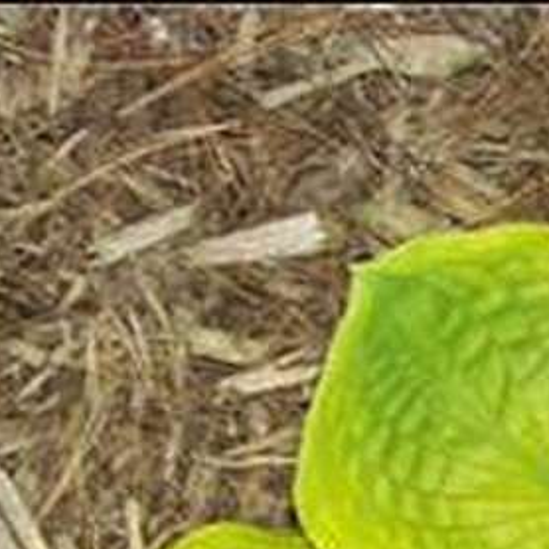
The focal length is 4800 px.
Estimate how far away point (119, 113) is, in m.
1.466
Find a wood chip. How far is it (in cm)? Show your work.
Location: (388, 60)
Opposite edges: (257, 97), (480, 46)
Apparent size = √((480 − 257)² + (97 − 46)²) = 229 px
Actual size ≈ 7.0 cm
Depth = focal length × actual size ÷ apparent size = 4800 × 7.0 ÷ 229 = 146.7 cm
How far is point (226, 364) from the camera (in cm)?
145.7
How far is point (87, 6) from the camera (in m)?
1.470
